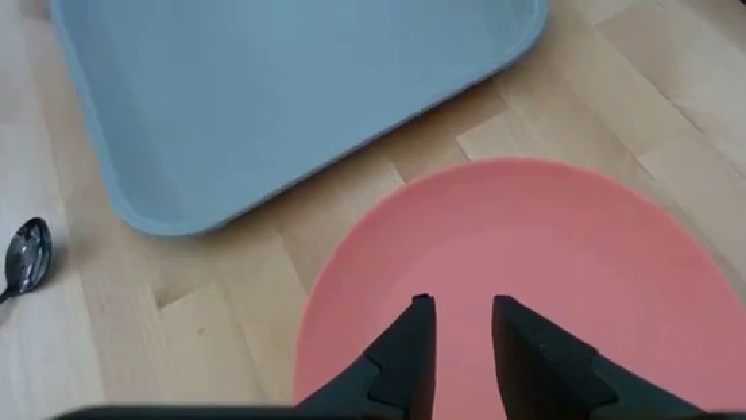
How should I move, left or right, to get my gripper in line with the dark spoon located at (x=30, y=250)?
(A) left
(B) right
A
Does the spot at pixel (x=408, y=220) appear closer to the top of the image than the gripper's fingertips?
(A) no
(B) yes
B
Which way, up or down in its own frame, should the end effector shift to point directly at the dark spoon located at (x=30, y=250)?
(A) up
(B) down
B
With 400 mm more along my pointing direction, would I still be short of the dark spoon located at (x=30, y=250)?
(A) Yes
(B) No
B
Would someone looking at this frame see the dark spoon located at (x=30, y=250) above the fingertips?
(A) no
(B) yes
B
